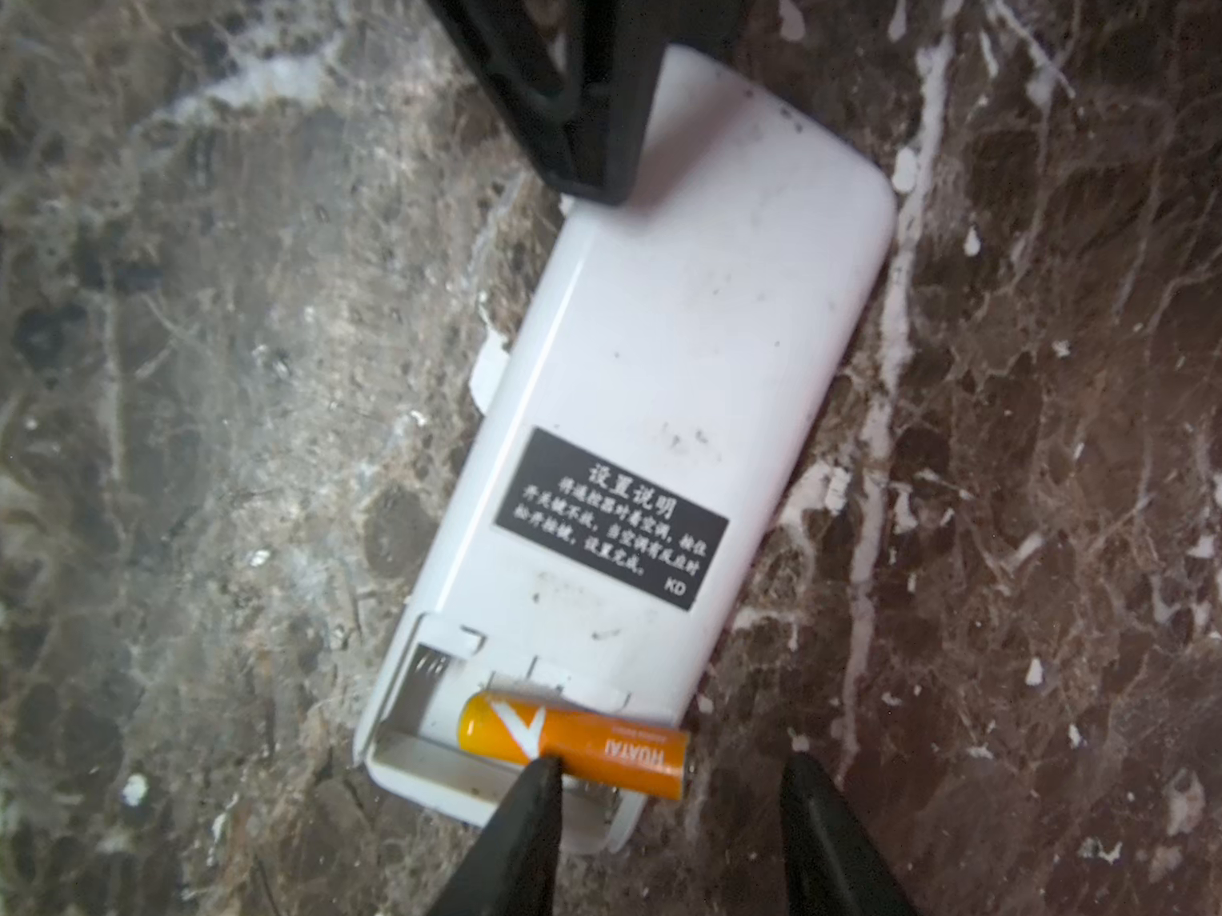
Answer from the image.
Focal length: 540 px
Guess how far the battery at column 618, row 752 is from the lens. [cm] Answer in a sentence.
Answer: The battery at column 618, row 752 appears at a camera distance of 9.2 cm.
